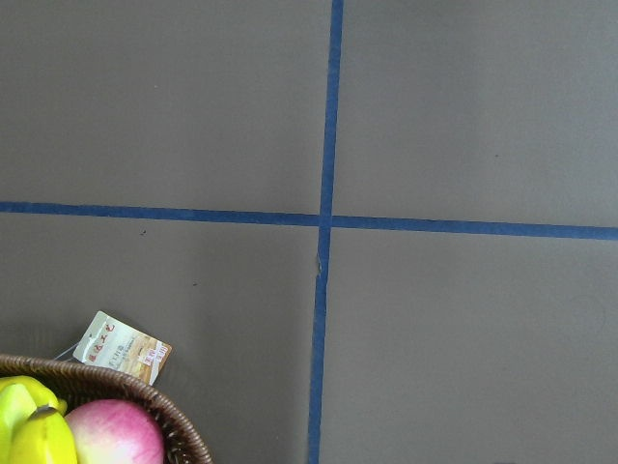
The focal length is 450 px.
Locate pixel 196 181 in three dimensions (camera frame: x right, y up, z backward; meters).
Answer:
(-0.100, 0.043, -0.393)

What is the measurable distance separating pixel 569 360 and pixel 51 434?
380 millimetres

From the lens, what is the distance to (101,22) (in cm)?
41.2

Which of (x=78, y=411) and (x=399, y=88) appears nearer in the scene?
(x=78, y=411)

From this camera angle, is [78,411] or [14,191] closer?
[78,411]

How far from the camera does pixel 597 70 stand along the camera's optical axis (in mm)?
370

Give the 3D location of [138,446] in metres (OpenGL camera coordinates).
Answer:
(-0.123, -0.154, -0.319)

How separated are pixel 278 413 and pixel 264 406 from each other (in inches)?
0.53

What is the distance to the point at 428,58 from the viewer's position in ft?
1.257

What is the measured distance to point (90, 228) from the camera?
0.398 meters

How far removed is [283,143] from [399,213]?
4.59 inches

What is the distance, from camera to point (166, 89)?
0.402 metres

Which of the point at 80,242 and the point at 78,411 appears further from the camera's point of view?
the point at 80,242

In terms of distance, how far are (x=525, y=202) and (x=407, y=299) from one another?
12.5 cm

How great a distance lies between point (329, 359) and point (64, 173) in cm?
28.9

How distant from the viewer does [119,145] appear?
402mm

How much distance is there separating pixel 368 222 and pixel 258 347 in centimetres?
14.1

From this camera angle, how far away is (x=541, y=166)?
36.9 centimetres

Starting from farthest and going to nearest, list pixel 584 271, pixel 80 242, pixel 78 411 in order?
pixel 80 242, pixel 584 271, pixel 78 411

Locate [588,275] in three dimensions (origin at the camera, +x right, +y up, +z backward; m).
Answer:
(0.225, -0.036, -0.360)

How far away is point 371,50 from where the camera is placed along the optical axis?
1.273 ft

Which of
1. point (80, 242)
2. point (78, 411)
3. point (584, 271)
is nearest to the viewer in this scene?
point (78, 411)

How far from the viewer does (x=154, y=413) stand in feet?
1.146
